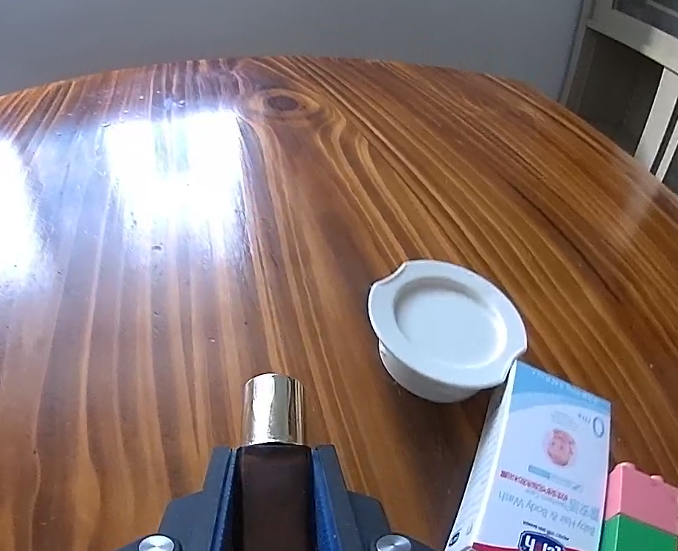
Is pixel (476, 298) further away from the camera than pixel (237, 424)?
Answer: yes
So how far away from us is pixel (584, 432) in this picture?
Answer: roughly 13.5 centimeters
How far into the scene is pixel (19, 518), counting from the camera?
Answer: roughly 10.5 centimeters
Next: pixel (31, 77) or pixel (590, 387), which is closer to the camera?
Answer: pixel (590, 387)
